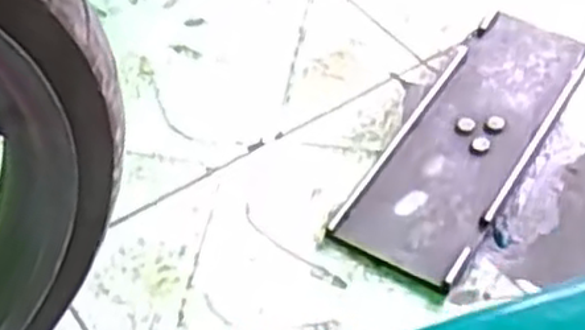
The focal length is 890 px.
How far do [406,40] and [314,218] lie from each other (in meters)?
0.30

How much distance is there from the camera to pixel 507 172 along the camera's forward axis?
0.95m

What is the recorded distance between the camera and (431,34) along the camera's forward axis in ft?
3.63

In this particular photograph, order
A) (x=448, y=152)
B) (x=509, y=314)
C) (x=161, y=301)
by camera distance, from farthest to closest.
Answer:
(x=448, y=152) > (x=161, y=301) > (x=509, y=314)

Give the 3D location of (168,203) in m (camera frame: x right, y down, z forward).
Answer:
(-0.130, 0.041, 0.928)

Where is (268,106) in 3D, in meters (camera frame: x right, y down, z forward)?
(-0.027, -0.068, 1.026)

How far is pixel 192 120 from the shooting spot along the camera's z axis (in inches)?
40.10

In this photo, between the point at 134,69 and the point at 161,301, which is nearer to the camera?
the point at 161,301

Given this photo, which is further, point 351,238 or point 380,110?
point 380,110

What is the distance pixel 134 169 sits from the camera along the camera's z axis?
3.160 feet

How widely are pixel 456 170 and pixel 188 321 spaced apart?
32.5cm

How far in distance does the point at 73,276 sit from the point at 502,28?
651 mm

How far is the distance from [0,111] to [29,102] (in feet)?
0.11

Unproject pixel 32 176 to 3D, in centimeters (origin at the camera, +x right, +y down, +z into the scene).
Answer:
(-18.9, 0.8, 64.3)

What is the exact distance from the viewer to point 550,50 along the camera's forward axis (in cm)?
107.6

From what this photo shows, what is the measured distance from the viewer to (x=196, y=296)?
0.86m

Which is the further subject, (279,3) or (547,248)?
(279,3)

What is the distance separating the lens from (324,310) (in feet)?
2.77

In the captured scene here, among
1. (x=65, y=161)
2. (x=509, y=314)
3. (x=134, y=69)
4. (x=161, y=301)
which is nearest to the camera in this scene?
(x=509, y=314)

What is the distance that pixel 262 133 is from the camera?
3.274 ft

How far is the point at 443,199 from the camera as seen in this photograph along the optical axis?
922 mm

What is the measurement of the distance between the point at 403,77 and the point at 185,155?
276 millimetres

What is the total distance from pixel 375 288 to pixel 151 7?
1.648 feet
